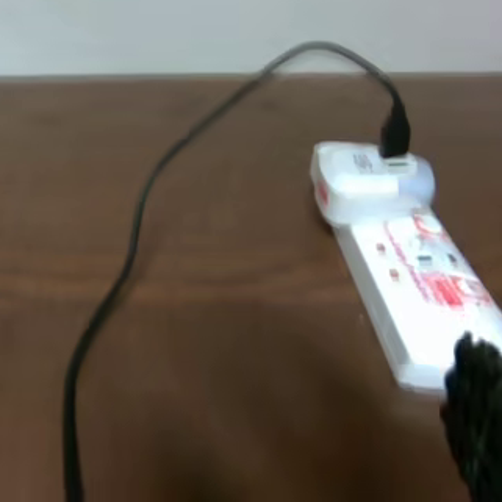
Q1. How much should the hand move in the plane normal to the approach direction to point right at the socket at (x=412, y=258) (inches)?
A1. right by 5.2, down by 2.9

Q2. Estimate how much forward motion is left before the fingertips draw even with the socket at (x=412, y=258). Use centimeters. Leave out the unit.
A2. 18.7

